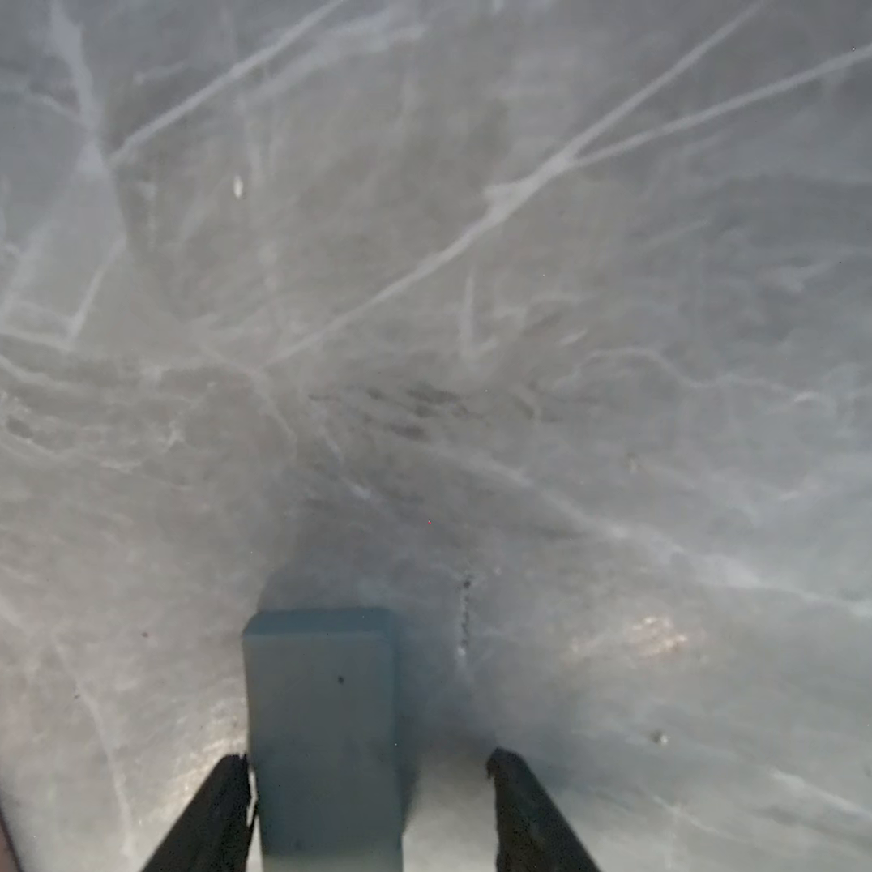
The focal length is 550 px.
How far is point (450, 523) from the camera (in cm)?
9.4
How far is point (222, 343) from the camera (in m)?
0.09
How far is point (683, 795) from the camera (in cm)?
10.0
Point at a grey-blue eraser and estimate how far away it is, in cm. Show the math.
Location: (316, 656)
Edge pixels: (250, 752), (397, 746)
Span in pixels = √((397 − 250)² + (752 − 746)²) = 147 px
True span ≈ 2.4 cm
Distance = focal length × true span ÷ span in pixels = 550 × 2.4 ÷ 147 = 9.0 cm
